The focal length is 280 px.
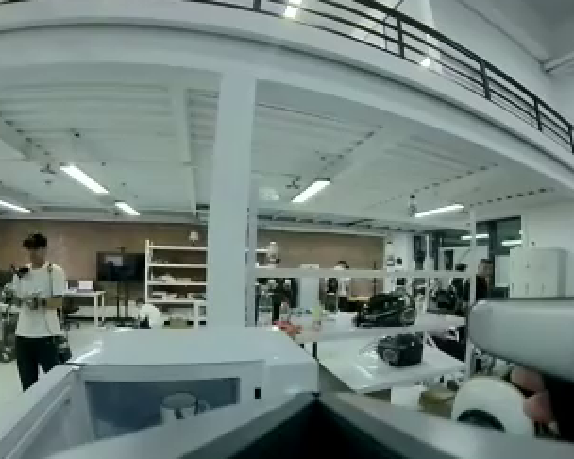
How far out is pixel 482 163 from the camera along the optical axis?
3.087 metres

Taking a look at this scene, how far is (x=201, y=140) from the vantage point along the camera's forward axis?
301.6 cm

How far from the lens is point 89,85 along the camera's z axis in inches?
74.66

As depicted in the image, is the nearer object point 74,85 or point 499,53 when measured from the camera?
point 74,85

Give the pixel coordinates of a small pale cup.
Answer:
[178, 405]

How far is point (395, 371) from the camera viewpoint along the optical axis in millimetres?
1923

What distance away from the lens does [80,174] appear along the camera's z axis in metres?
2.809

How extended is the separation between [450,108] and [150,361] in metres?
2.534

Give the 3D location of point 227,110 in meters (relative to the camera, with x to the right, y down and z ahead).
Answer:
(-0.334, -0.665, 1.545)

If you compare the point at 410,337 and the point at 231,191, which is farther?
the point at 410,337

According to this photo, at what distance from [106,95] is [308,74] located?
163.2 cm

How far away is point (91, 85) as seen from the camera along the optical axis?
1.904m

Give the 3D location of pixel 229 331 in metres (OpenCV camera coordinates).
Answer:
(-0.143, 0.246, 0.660)

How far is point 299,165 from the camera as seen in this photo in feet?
11.918

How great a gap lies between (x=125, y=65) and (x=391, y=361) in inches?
106.07

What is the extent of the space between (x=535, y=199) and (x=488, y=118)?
3083 mm

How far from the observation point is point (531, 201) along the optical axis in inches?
156.42
